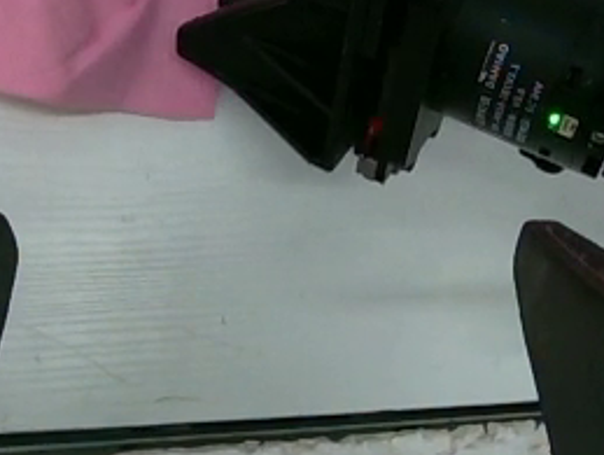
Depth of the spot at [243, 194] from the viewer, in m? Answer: 0.364
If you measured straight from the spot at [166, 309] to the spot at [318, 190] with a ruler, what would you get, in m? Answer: 0.077
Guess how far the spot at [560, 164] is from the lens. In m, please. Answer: 0.266
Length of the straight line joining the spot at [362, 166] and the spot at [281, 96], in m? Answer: 0.047
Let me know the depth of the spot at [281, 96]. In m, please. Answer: 0.318
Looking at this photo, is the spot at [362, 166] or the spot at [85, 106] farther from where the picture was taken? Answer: spot at [85, 106]
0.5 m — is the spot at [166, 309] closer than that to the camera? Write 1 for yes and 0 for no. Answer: 1
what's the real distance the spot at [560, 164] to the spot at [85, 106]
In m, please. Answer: 0.175
